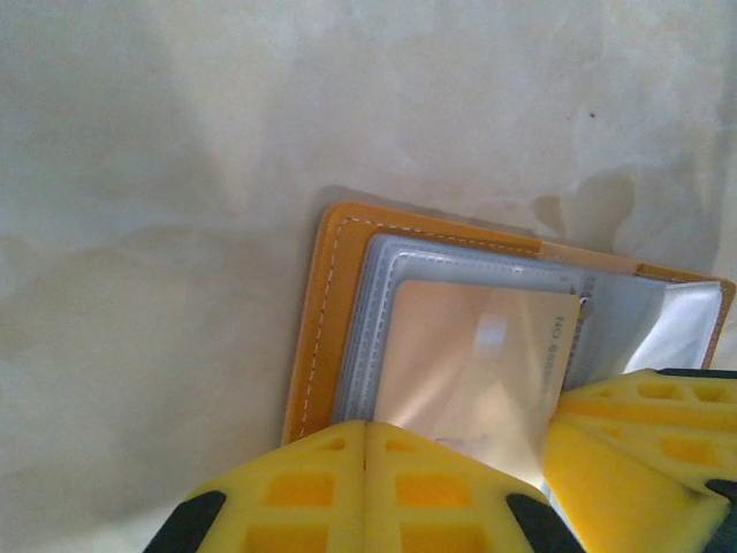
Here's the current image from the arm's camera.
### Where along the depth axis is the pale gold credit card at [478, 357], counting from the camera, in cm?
Looks like 10 cm.

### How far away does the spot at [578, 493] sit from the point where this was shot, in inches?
Approximately 4 in.

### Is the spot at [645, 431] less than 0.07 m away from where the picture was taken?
No.

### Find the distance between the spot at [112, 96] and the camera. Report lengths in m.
The depth is 0.07 m.

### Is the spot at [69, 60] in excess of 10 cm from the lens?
No.

